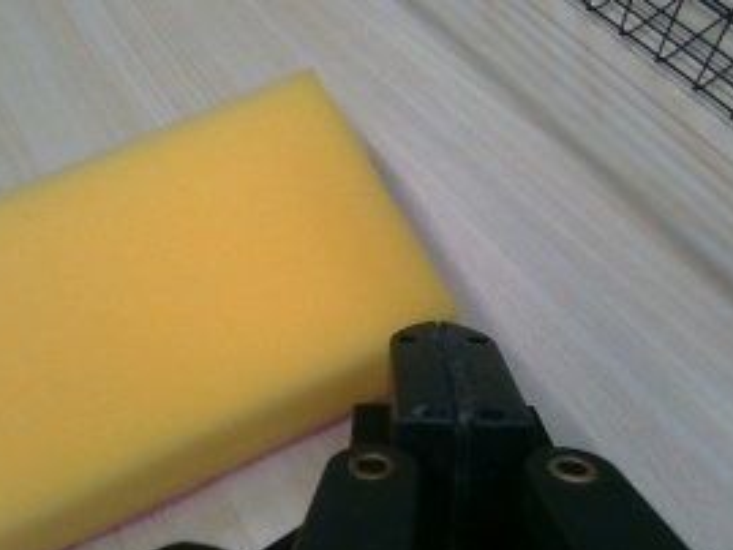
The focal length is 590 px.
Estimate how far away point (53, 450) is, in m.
0.10
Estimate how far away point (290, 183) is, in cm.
12.1
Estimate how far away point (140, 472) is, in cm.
10.2
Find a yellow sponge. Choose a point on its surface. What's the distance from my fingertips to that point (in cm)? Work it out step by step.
Where the fingertips would meet: at (424, 360), depth ~ 11.2 cm
Yellow sponge: at (107, 333), depth ~ 11.0 cm
Forward = object depth - fingertip depth = 11.0 - 11.2 = -0.2 cm
Right of the fingertips ~ -5.9 cm
Down from the fingertips ~ -0.5 cm
Distance = sqrt(forward**2 + right**2 + down**2) = sqrt((-0.2)**2 + (-5.9)**2 + (-0.5)**2) = 5.9 cm
